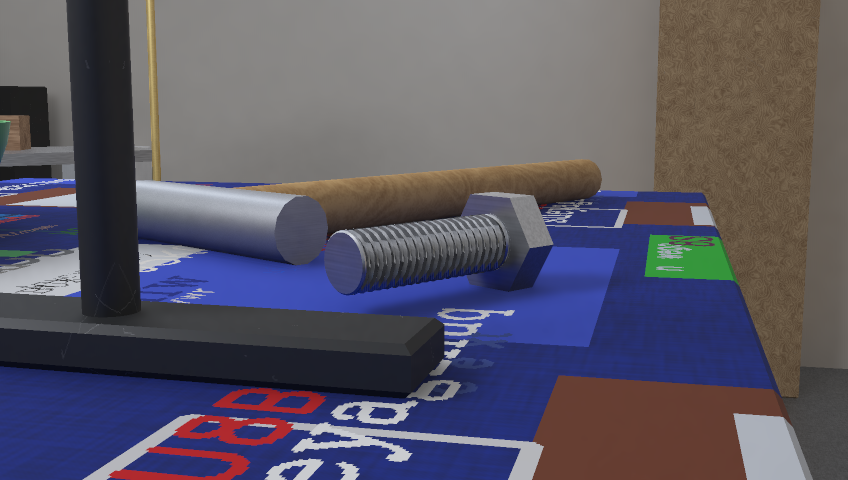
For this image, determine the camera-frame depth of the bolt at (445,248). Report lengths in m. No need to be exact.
0.3m

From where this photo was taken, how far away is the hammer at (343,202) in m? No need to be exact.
0.5m

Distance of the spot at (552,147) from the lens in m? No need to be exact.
2.6m

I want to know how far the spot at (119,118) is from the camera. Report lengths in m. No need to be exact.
0.2m

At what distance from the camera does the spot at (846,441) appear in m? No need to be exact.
2.0m

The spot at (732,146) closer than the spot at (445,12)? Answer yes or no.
yes

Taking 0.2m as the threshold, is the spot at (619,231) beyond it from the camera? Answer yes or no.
yes

